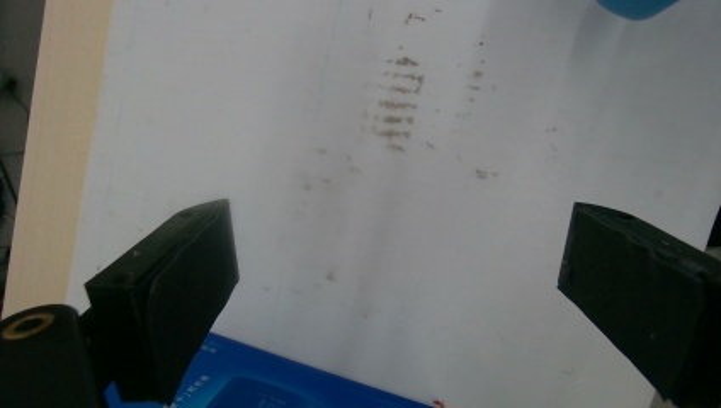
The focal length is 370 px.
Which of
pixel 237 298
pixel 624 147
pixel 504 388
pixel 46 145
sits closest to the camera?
pixel 624 147

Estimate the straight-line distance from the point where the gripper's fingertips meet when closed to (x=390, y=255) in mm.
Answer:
184

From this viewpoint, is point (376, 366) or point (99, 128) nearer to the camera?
point (376, 366)

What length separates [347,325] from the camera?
30.3 cm

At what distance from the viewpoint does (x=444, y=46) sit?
278mm

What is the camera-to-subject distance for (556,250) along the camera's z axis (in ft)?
0.899

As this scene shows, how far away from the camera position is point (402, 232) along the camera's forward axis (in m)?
0.292

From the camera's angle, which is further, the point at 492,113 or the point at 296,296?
the point at 296,296

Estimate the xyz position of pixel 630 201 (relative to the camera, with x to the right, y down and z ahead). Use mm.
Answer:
(194, -2, 264)

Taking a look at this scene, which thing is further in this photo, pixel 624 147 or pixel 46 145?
pixel 46 145

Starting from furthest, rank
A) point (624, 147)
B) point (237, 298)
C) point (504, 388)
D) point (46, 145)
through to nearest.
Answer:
point (46, 145) > point (237, 298) > point (504, 388) > point (624, 147)

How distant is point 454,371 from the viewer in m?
0.291

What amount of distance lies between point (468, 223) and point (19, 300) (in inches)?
17.69

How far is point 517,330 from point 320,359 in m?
0.160

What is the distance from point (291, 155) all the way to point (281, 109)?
3.8 centimetres

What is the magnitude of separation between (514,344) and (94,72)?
43.1 centimetres

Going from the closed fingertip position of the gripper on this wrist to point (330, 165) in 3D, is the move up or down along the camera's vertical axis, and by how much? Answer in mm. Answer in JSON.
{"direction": "up", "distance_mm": 39}

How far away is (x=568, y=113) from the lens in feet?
0.877

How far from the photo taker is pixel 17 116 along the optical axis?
1111mm

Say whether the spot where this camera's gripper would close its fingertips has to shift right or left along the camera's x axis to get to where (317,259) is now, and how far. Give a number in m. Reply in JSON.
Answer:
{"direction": "left", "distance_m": 0.046}

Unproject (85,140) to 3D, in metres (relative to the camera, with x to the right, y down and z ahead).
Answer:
(-0.261, -0.061, 0.347)

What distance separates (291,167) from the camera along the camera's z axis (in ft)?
0.996

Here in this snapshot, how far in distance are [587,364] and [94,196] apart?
17.26 inches

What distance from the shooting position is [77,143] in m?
0.352

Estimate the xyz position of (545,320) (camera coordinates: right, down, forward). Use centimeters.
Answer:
(13.9, 8.8, 27.8)

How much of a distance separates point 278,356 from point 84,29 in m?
0.344

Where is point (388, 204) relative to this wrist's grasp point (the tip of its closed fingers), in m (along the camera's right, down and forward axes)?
(0.012, -0.007, 0.179)
